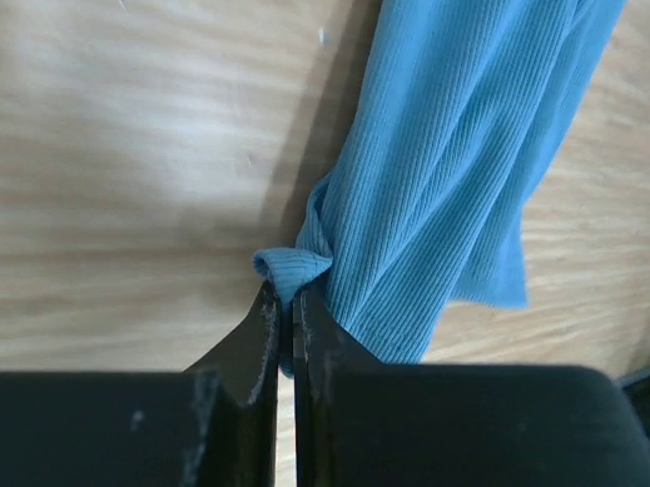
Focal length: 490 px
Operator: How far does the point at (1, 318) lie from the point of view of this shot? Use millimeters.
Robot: Approximately 118 mm
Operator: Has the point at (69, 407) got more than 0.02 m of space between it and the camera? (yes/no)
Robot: Yes
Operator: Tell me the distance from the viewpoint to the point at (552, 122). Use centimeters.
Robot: Approximately 20.5 cm
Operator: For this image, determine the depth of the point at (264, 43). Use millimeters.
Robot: Approximately 137 mm
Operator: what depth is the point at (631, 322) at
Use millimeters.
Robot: Approximately 401 mm
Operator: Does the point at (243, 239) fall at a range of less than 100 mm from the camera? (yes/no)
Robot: No
